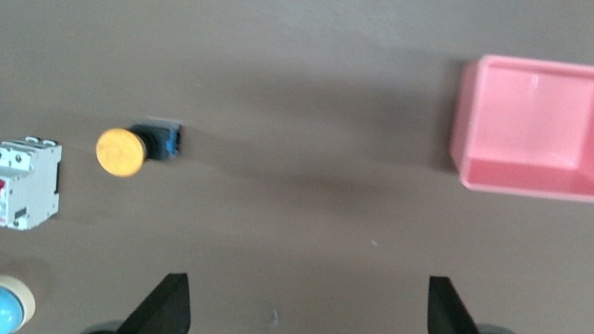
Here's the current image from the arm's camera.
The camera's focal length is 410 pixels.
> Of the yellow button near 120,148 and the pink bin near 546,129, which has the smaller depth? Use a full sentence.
Comparing the yellow button near 120,148 and the pink bin near 546,129, the smaller distance from the camera belongs to the yellow button.
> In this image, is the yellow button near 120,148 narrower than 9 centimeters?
Yes.
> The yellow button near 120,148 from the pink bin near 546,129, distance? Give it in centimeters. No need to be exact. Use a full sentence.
The segment joining the yellow button near 120,148 and the pink bin near 546,129 has a length of 39 centimeters.
